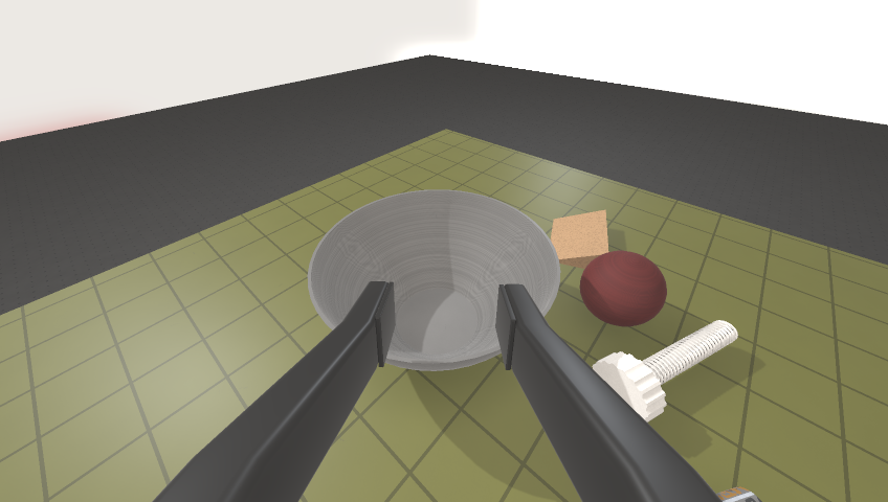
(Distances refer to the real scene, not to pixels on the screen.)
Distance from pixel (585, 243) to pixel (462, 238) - 12.4 cm
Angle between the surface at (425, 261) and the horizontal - 51 degrees
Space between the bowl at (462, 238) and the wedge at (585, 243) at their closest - 7.6 cm
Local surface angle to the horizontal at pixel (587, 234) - 26 degrees
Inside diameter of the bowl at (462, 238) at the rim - 15.1 cm
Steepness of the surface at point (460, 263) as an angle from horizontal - 52 degrees
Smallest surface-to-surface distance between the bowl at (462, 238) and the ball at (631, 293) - 4.5 cm
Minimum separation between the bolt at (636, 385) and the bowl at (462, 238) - 5.0 cm
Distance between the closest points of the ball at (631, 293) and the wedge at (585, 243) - 1.9 cm
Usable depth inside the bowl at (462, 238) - 7.1 cm
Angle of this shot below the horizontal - 41 degrees
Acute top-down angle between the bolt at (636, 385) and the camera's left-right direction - 25 degrees
